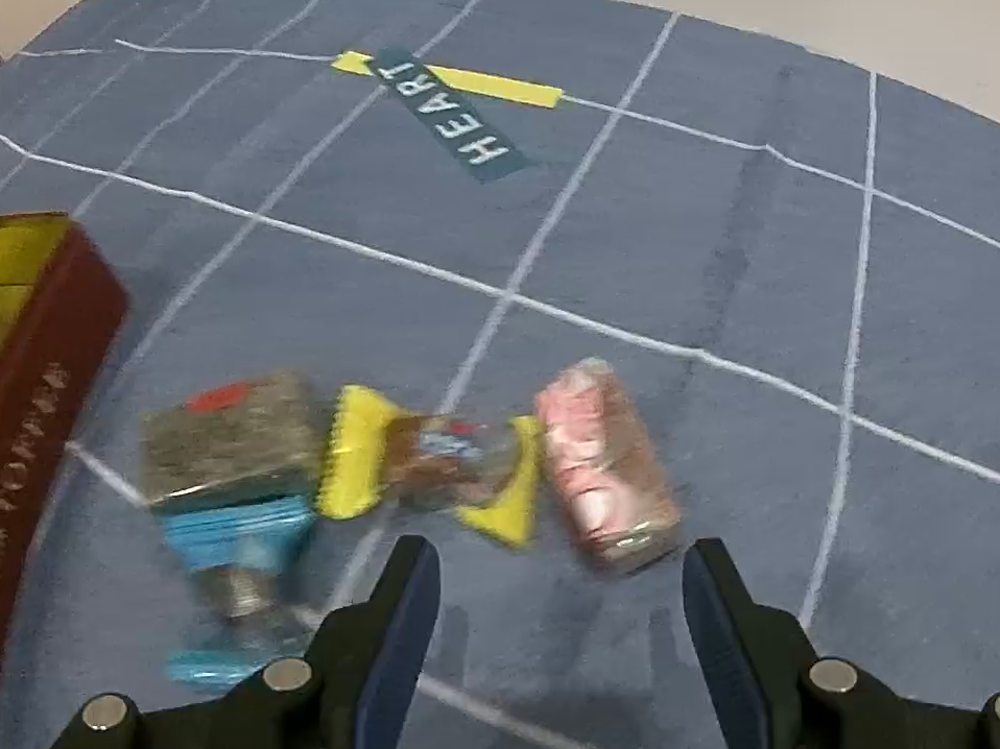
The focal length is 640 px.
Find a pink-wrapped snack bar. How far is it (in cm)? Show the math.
Location: (608, 477)
Endpoints: (556, 490), (650, 445)
Apparent span = sqrt((650 - 556)^2 + (490 - 445)^2) = 104 px
True span ≈ 2.6 cm
Depth = focal length * true span / apparent span = 640 * 2.6 / 104 = 16.0 cm
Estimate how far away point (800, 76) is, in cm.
30.7
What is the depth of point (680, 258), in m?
0.23
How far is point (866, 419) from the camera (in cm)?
19.6
